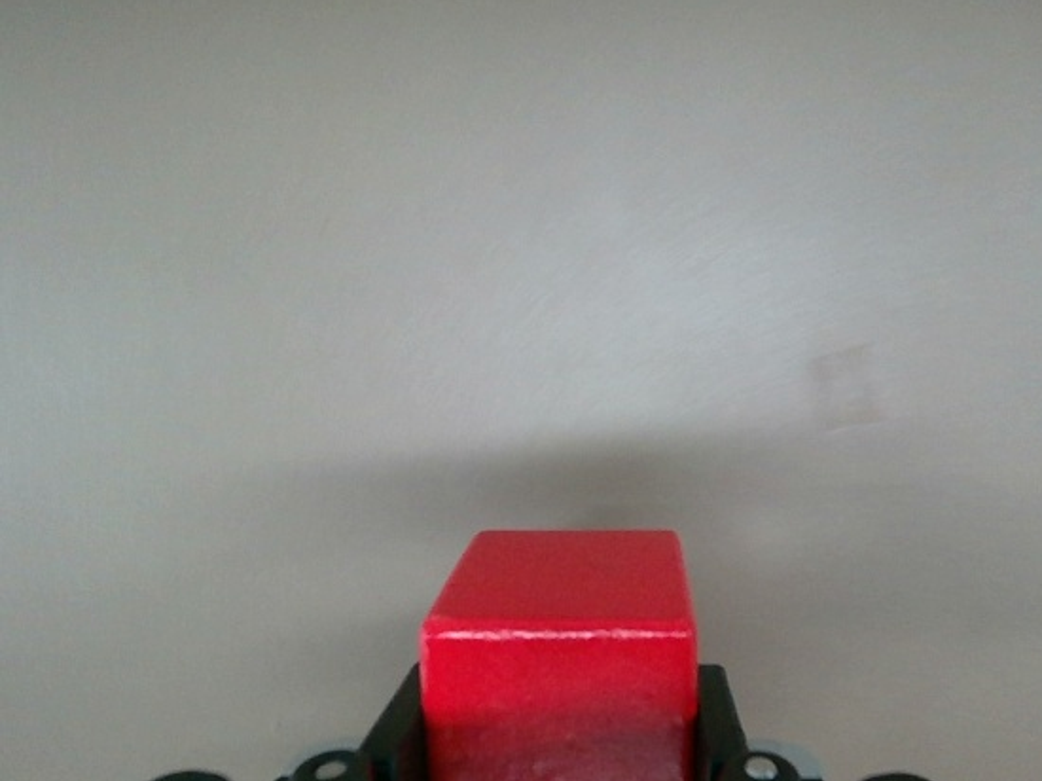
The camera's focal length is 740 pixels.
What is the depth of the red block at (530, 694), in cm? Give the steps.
True size ~ 4.8 cm
Edge pixels: (423, 694), (696, 694)
Size in pixels = 696 - 423 = 273 px
Distance = focal length * true size / size in pixels = 740 * 4.8 / 273 = 13.0 cm
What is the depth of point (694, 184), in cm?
26.6
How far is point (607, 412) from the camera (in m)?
0.27
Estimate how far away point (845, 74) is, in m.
0.27
